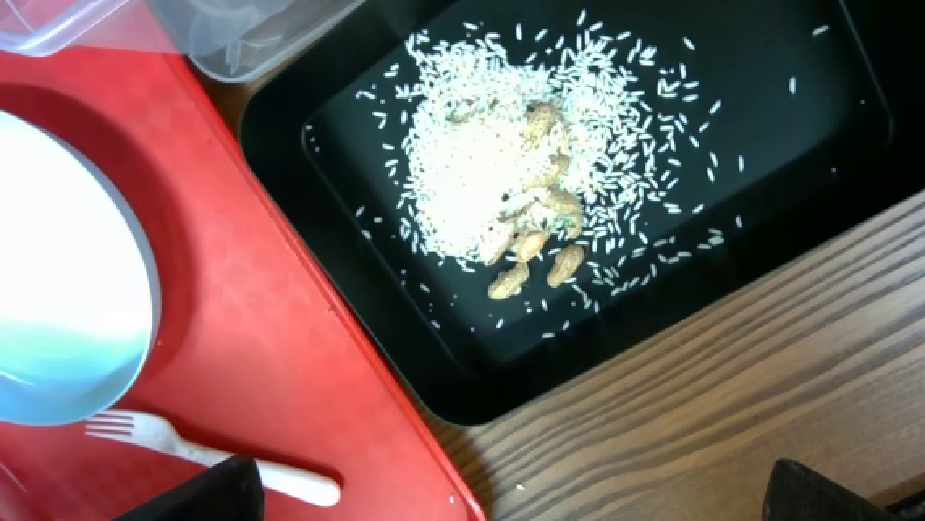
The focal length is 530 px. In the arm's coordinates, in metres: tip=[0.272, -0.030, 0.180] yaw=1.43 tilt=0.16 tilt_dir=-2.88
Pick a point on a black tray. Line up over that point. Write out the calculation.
Black tray: pixel (853, 143)
Where the gripper would land: (537, 257)
Error right in the image ≈ 0.148 m
Error up in the image ≈ 0.059 m
Image right, in the arm's axes = (cos(yaw), sin(yaw)) = (cos(1.43), sin(1.43)) = (0.140, 0.990)
Image up, in the arm's axes = (-sin(yaw), cos(yaw)) = (-0.990, 0.140)
Move = error right × image right + error up × image up = 0.148 × (0.140, 0.990) + 0.059 × (-0.990, 0.140) = (-0.038, 0.155) m
Goal = tip + move = (0.272, -0.030) + (-0.038, 0.155) = (0.234, 0.125) m
Length of the move = √((-0.038)² + 0.155²) = 0.160 m
Lined up before moving (within 0.02 m)? 0.160 ≥ 0.02, so no
